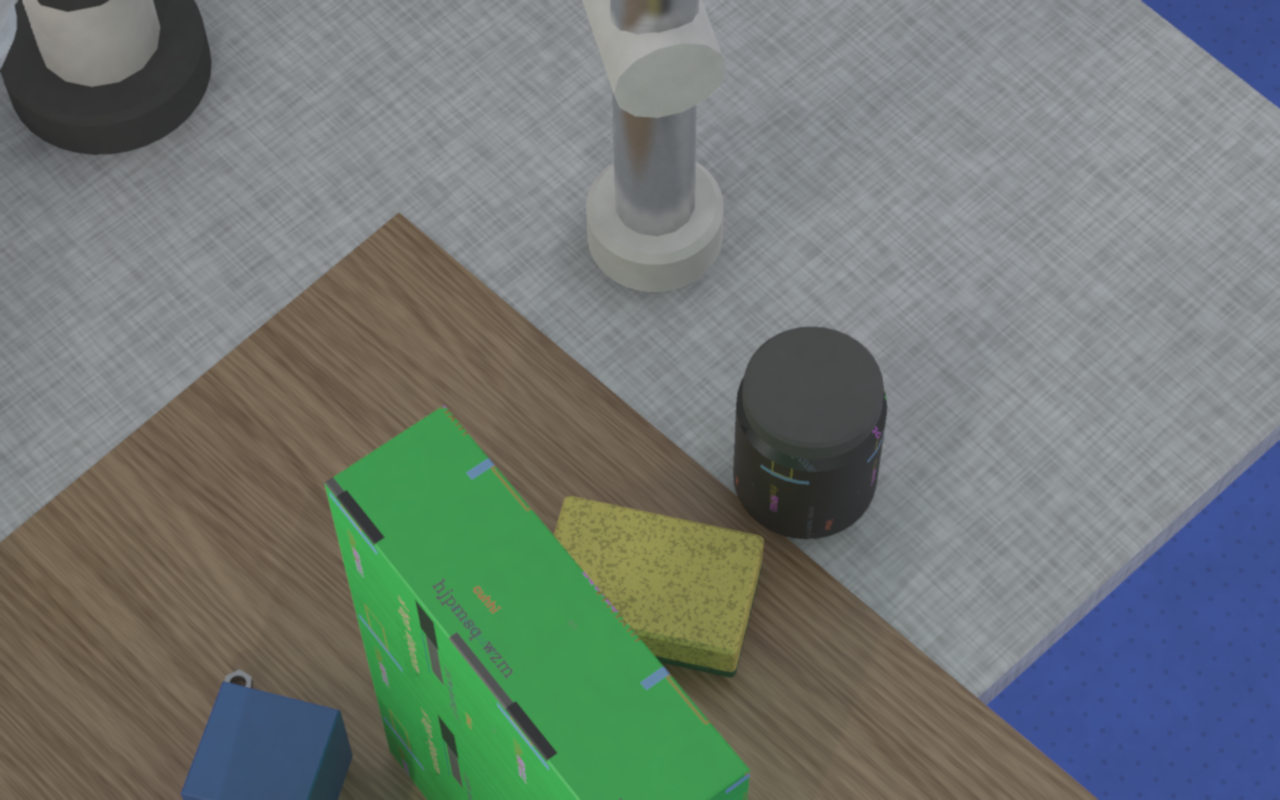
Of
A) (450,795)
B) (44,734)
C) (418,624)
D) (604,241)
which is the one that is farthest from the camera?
(604,241)

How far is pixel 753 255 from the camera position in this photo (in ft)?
4.64

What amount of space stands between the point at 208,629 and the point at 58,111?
12.20 inches

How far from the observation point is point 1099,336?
1.39 meters

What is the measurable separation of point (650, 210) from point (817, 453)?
182mm

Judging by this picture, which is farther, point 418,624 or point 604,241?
point 604,241

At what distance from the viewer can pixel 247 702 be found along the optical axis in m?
1.23

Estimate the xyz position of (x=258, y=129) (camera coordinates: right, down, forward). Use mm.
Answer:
(-211, -150, 1459)

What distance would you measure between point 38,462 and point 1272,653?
1157mm

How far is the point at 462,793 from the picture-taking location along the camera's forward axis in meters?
1.17

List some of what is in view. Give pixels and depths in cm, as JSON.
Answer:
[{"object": "sponge", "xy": [669, 579], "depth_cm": 128.5}]

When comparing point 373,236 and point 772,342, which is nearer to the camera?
point 772,342

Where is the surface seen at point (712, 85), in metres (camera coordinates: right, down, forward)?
(0.035, -0.151, 1.262)

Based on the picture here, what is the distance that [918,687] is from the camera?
1.29 meters

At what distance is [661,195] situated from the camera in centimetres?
134.8

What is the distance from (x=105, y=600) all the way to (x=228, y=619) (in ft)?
0.21

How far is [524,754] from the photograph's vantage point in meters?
1.00

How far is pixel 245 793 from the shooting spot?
3.947 ft
